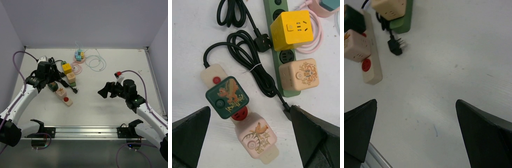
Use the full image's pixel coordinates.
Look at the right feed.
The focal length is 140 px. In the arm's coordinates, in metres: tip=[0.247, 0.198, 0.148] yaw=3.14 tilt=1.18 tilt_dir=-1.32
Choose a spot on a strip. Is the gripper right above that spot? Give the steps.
Strip: pixel (372, 71)
Spot straight below the gripper: (454, 109)
Error right in the image ≈ -0.197 m
Error up in the image ≈ 0.101 m
Image right, in the arm's axes = (cos(yaw), sin(yaw)) = (cos(3.14), sin(3.14)) = (-1.000, 0.002)
Image up, in the arm's axes = (-sin(yaw), cos(yaw)) = (-0.002, -1.000)
Move = error right * image right + error up * image up = -0.197 * (-1.000, 0.002) + 0.101 * (-0.002, -1.000) = (0.197, -0.101) m
New position = tip + move = (0.247, 0.198) + (0.197, -0.101) = (0.444, 0.097) m
Distance to move = sqrt(0.197^2 + (-0.101)^2) = 0.221 m
Lined up (within 0.02 m)? 0.221 >= 0.02, so no
